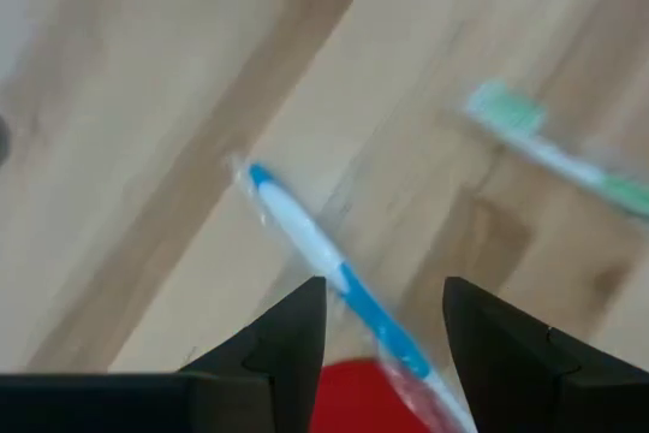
Does the end effector need a leftward or rightward shift to align with the green toothbrush?

right

Along the approach axis only, how far from the fingertips to the green toothbrush? A rough figure will do.

approx. 9 cm

